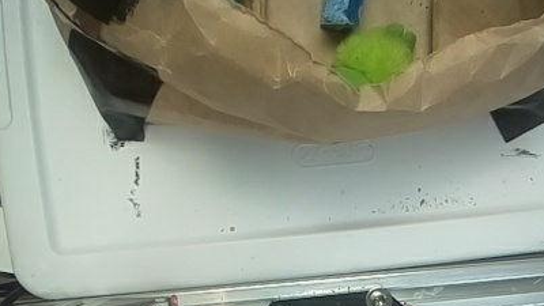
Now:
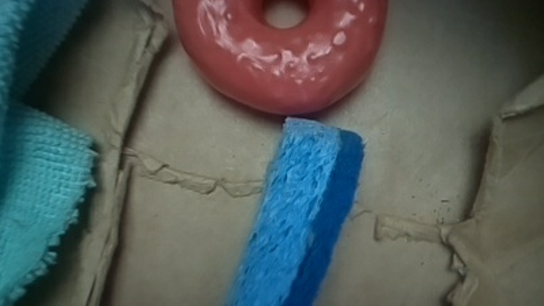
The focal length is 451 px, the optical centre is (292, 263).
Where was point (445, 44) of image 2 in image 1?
out of view
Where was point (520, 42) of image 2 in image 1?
out of view
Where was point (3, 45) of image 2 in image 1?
out of view
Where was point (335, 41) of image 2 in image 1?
out of view
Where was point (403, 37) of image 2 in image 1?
out of view
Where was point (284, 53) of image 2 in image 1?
out of view
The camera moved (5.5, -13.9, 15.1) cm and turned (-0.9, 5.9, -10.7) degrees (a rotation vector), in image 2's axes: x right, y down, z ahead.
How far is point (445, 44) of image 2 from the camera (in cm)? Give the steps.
Same point in image 1: out of view, so can't triangulate
Estimated depth ≈ 10.5 cm
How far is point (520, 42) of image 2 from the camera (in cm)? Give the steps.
Same point in image 1: out of view, so can't triangulate
Estimated depth ≈ 10.4 cm
